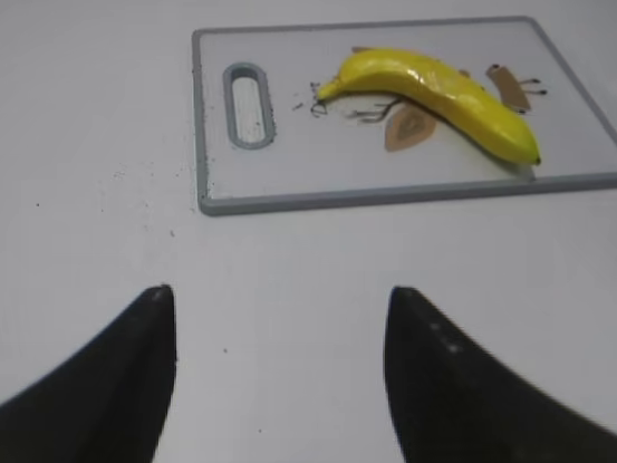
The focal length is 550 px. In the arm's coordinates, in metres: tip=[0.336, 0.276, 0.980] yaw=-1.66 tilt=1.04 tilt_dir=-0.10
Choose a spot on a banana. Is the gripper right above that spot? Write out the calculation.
Banana: pixel (435, 97)
Spot straight below the gripper: below the image
Offset right in the image ≈ 0.140 m
Offset up in the image ≈ 0.303 m
Image right, in the arm's axes = (cos(yaw), sin(yaw)) = (cos(-1.66), sin(-1.66)) = (-0.089, -0.996)
Image up, in the arm's axes = (-sin(yaw), cos(yaw)) = (0.996, -0.089)
Move = offset right × image right + offset up × image up = 0.140 × (-0.089, -0.996) + 0.303 × (0.996, -0.089) = (0.289, -0.166) m
Goal = tip + move = (0.336, 0.276) + (0.289, -0.166) = (0.625, 0.110) m
Length of the move = √(0.289² + (-0.166)²) = 0.333 m
Lined up (within 0.02 m)? 0.333 ≥ 0.02, so no
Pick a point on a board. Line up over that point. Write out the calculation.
Board: pixel (357, 195)
Spot straight below the gripper: below the image
Offset right in the image ≈ 0.068 m
Offset up in the image ≈ 0.211 m
Image right, in the arm's axes = (cos(yaw), sin(yaw)) = (cos(-1.66), sin(-1.66)) = (-0.089, -0.996)
Image up, in the arm's axes = (-sin(yaw), cos(yaw)) = (0.996, -0.089)
Move = offset right × image right + offset up × image up = 0.068 × (-0.089, -0.996) + 0.211 × (0.996, -0.089) = (0.204, -0.087) m
Goal = tip + move = (0.336, 0.276) + (0.204, -0.087) = (0.540, 0.189) m
Length of the move = √(0.204² + (-0.087)²) = 0.222 m
Lined up before moving (within 0.02 m)? 0.222 ≥ 0.02, so no
